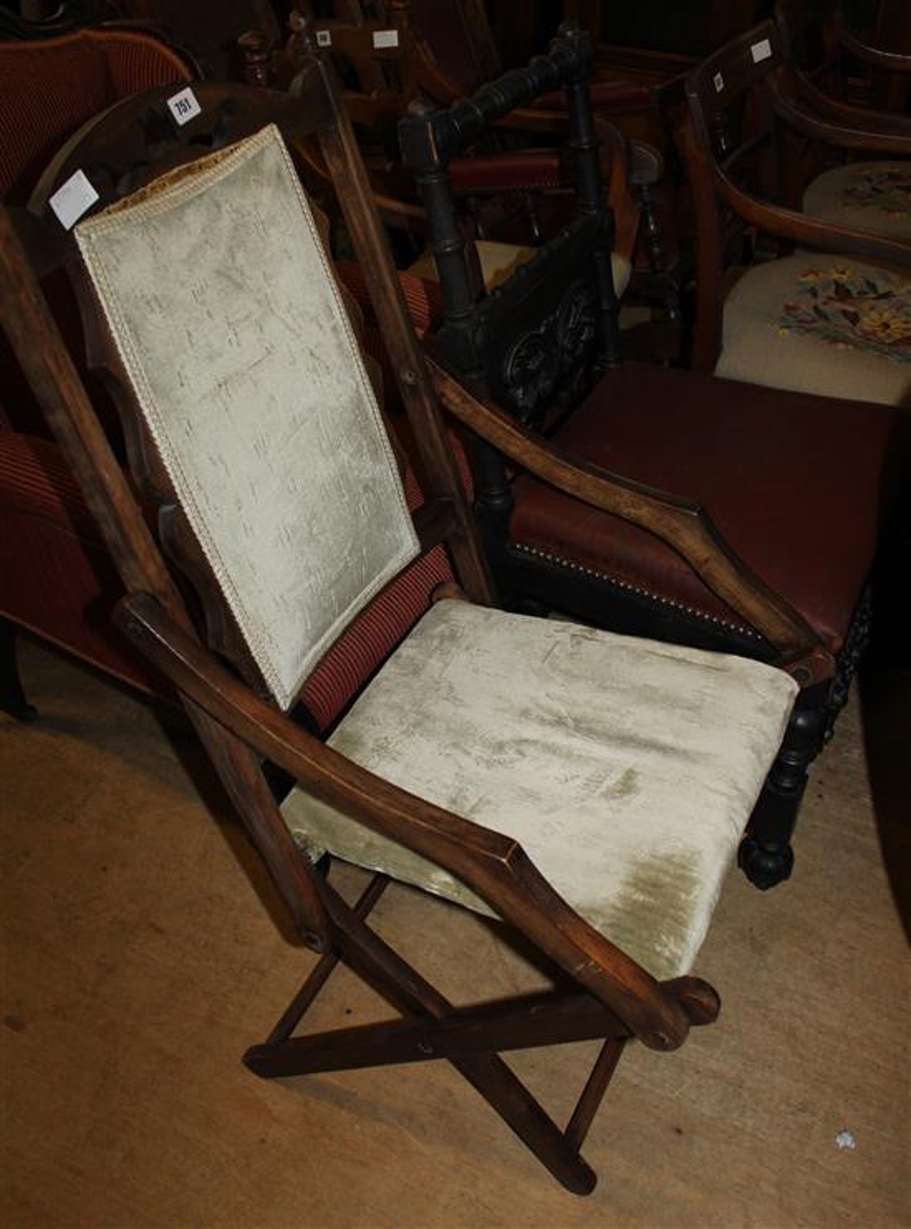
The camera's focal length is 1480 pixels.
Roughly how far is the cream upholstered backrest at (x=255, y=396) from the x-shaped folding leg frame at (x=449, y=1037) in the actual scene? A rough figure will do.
about 2 feet

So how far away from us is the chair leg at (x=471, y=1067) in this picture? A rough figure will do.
about 4 feet

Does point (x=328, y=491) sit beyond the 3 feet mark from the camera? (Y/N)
Y

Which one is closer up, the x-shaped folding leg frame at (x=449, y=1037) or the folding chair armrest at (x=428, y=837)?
the folding chair armrest

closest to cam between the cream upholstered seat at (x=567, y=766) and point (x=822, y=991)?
the cream upholstered seat at (x=567, y=766)

